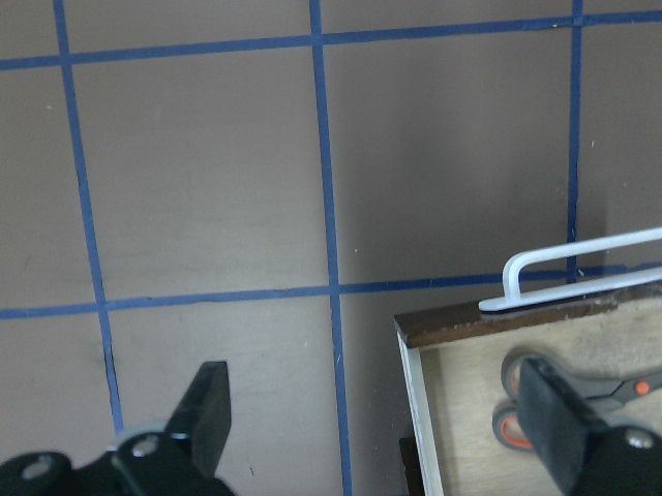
[request] Work out how far the handle is from the camera's viewpoint.
(1) 23.1 cm
(2) 15.7 cm
(3) 34.1 cm
(4) 50.2 cm
[reply] 3
[request] Where's the handle relative to the claw, left or right?
(1) right
(2) left
[reply] 1
